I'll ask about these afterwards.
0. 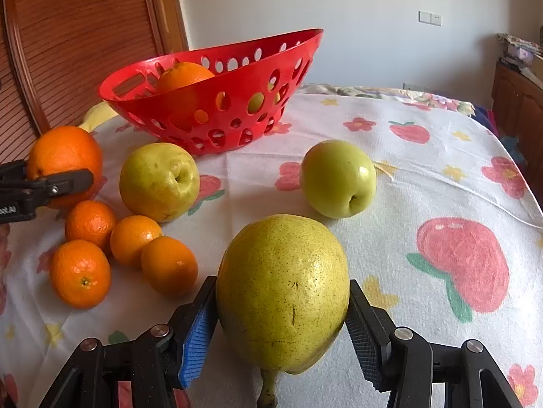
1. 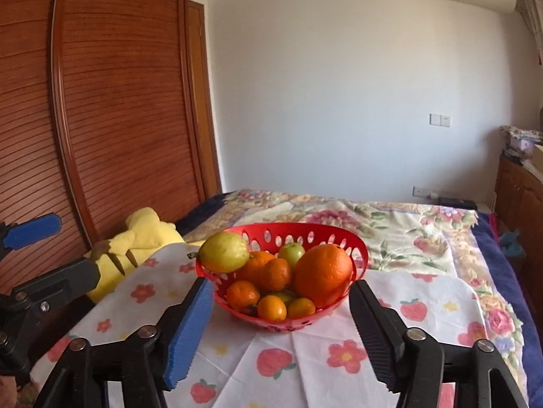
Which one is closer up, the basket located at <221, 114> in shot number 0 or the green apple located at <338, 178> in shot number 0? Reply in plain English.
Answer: The green apple, it seems.
